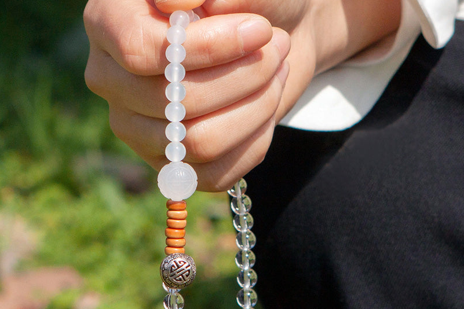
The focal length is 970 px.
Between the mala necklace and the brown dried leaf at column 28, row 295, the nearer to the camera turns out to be the mala necklace.
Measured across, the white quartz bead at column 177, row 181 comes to 1.6 centimetres.
